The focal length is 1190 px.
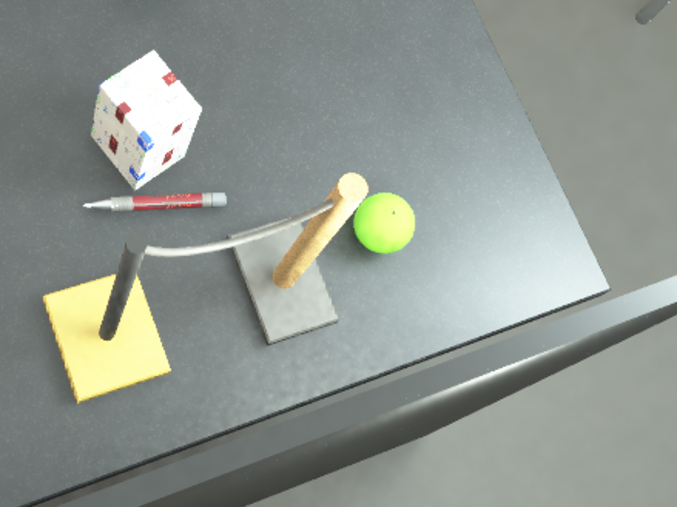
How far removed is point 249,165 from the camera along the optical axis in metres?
1.25

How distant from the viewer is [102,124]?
3.810ft

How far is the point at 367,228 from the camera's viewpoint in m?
1.21

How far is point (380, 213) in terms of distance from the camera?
3.968ft

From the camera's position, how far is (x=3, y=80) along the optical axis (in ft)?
3.96

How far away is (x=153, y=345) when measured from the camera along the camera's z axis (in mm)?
1149

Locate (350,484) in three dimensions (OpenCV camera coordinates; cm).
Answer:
(1.8, 36.6, 190.2)

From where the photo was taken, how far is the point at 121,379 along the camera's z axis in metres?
1.13

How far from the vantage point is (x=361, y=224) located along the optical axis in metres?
1.22

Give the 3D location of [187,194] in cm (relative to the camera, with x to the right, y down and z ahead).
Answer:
(-15.5, -6.0, 120.7)

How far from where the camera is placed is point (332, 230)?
1031 mm

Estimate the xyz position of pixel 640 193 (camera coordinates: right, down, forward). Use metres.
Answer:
(0.547, -0.110, 2.206)
